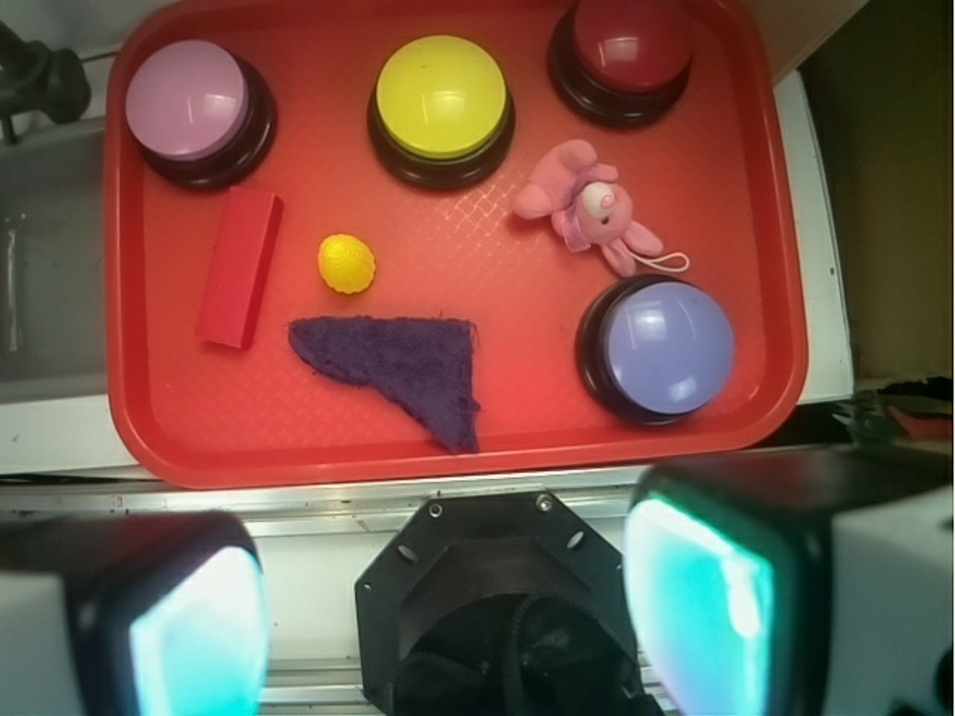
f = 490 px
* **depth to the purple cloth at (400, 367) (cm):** 29
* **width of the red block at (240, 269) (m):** 0.03
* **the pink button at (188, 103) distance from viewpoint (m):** 0.27
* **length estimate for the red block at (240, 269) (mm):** 93
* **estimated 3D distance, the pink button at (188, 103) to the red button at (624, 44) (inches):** 10
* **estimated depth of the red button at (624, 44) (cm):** 27
